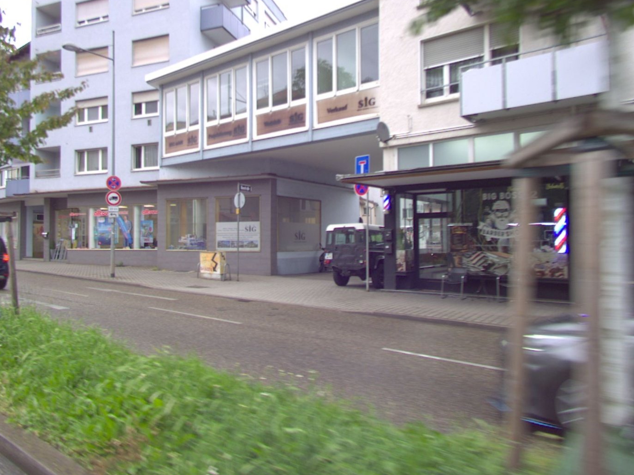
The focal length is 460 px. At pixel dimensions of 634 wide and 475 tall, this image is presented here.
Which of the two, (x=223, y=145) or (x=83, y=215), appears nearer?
(x=223, y=145)

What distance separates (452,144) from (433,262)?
4660 mm

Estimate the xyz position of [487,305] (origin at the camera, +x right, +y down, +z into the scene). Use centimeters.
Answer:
(405, 157, 1149)

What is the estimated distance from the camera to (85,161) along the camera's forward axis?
2475 cm

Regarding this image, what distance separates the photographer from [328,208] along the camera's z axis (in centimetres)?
2323

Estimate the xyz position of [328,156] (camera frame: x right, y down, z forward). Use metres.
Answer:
(0.47, -3.28, 19.29)

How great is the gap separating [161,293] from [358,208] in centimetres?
1407

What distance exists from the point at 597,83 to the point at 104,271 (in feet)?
75.5

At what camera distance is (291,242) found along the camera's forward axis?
2066cm

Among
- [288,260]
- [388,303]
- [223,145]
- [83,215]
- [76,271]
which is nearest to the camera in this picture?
[388,303]

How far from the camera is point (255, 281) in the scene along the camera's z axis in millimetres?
18104

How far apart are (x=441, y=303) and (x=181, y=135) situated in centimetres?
1400

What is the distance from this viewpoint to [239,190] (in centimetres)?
1992

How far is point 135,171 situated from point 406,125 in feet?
52.2

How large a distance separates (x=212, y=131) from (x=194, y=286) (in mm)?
6839

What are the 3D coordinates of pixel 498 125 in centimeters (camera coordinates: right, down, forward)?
(462, -281, 1222)

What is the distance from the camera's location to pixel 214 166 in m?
20.3

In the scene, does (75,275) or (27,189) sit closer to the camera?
(75,275)

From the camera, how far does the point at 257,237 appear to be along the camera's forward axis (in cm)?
1965

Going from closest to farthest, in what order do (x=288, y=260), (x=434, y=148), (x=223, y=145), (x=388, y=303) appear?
1. (x=388, y=303)
2. (x=434, y=148)
3. (x=223, y=145)
4. (x=288, y=260)

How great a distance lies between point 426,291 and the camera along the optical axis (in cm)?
1372

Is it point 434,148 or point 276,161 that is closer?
point 434,148

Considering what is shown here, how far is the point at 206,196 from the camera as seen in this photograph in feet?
66.8
